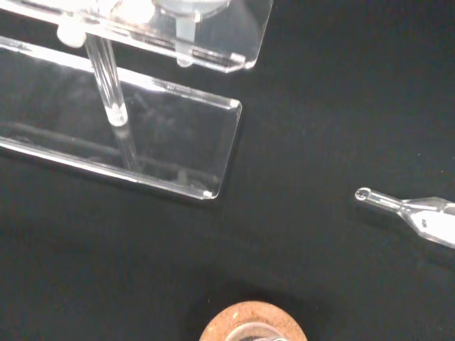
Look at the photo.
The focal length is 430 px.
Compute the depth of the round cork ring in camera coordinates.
0.299 metres
